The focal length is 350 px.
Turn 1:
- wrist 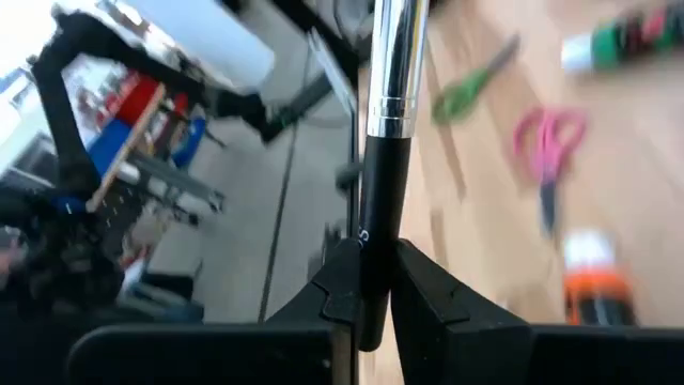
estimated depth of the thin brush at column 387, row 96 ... 0.08 metres
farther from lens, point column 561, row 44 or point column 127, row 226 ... point column 127, row 226
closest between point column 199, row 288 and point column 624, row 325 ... point column 624, row 325
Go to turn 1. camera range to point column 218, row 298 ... 2.50 metres
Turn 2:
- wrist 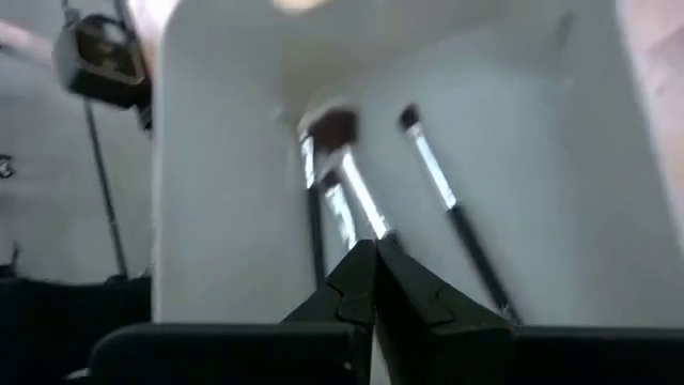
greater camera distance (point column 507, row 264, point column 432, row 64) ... point column 432, row 64
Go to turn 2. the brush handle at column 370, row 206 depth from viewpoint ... 0.16 metres
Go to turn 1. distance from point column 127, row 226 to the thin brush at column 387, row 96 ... 3.62 metres
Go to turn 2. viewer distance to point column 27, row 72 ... 2.60 metres
